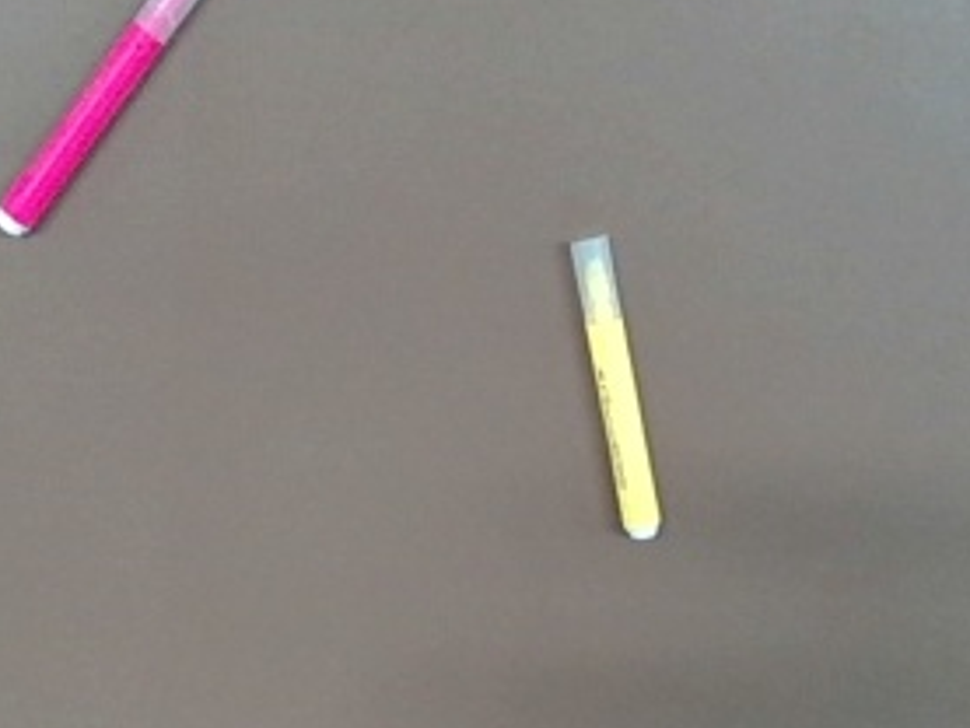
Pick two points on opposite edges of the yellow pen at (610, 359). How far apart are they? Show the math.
Physical span ≈ 13.2 cm
Edge pixels: (587, 241), (645, 539)
Apparent span = √((645 − 587)² + (539 − 241)²) = 304 px
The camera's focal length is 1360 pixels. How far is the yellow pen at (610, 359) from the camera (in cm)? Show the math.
Depth = focal length × physical span ÷ apparent span = 1360 × 13.2 ÷ 304 = 59.1 cm
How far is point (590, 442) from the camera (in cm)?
59.1
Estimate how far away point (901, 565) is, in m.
0.609
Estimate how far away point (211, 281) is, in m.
0.570
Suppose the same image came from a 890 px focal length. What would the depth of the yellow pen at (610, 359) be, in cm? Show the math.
Depth = focal length × physical span ÷ apparent span = 890 × 13.2 ÷ 304 = 38.6 cm
